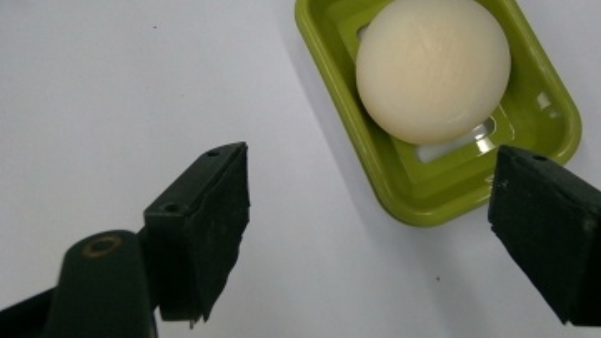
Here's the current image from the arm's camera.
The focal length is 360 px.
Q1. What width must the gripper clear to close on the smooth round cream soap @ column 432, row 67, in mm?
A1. 66 millimetres

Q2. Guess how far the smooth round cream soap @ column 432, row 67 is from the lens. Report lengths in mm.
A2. 148 millimetres

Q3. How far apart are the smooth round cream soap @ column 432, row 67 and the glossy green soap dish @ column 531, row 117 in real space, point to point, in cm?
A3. 6.1 centimetres

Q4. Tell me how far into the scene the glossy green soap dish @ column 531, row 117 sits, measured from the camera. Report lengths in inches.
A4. 6.7 inches

